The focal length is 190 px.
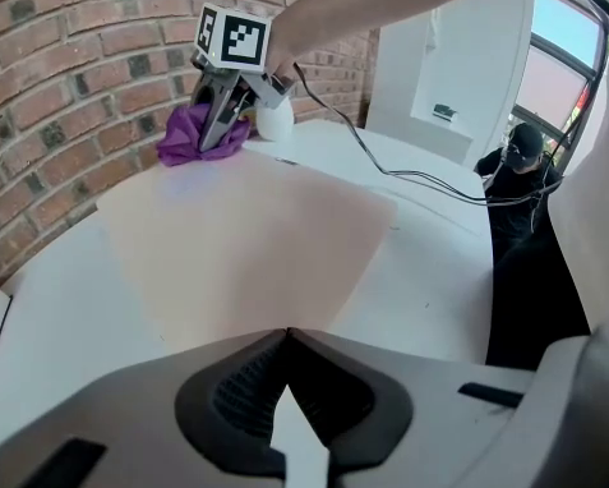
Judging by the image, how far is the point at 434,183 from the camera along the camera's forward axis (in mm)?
399

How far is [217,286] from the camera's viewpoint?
13.3cm

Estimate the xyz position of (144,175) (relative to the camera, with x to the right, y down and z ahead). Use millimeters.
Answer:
(-244, -105, 231)

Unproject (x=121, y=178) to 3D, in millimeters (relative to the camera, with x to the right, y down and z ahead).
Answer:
(-384, -139, 296)

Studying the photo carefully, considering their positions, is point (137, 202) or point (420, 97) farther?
point (420, 97)

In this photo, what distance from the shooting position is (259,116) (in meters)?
0.46

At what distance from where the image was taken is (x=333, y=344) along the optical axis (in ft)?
0.28

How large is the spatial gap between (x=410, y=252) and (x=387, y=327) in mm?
117

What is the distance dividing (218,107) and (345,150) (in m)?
0.36

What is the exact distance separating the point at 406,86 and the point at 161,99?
1.17m

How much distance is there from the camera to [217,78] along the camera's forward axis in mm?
193

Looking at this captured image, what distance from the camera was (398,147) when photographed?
1.774 ft

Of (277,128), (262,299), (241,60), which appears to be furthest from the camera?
(277,128)

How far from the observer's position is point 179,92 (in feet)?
1.00

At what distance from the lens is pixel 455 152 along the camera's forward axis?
0.90 metres

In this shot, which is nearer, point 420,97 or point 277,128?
point 277,128

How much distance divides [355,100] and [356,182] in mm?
972

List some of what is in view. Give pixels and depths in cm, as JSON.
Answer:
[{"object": "cloth", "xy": [190, 136], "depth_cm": 21.3}]
